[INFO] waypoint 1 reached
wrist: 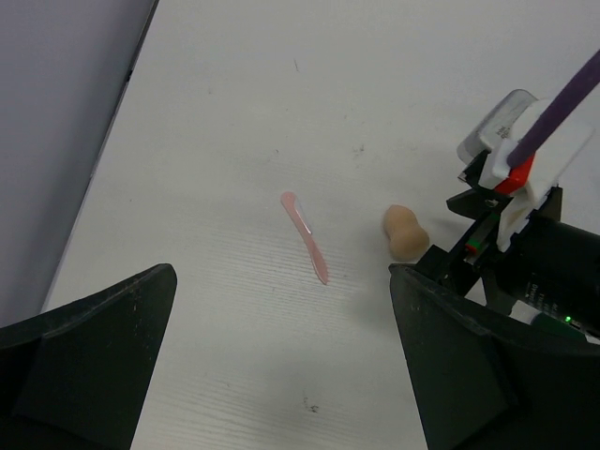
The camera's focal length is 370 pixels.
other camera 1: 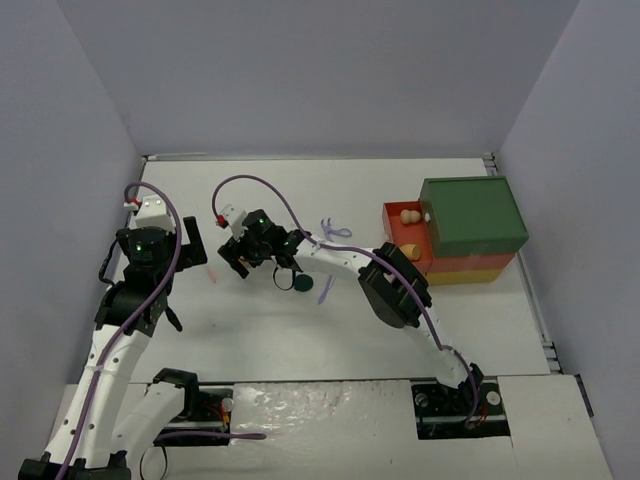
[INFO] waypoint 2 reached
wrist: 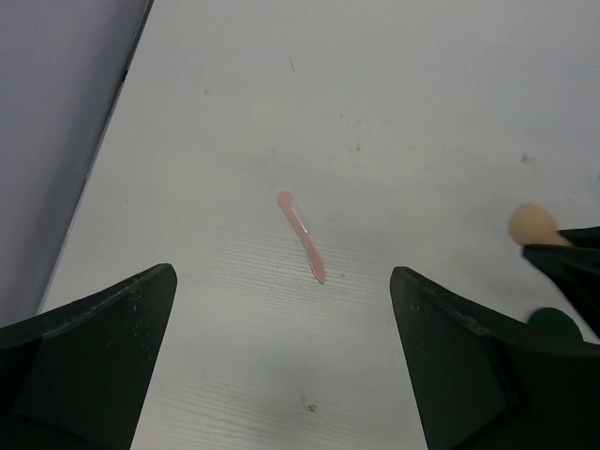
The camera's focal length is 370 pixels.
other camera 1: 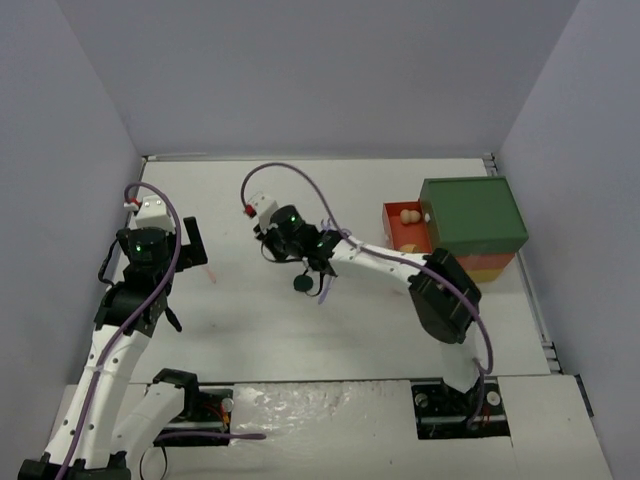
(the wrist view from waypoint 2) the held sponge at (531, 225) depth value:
26.0 cm
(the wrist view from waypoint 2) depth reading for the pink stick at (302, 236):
38.4 cm
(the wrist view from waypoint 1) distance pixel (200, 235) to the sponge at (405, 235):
20.9 cm
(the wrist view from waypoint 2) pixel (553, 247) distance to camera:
24.2 cm
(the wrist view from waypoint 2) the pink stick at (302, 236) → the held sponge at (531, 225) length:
20.4 cm
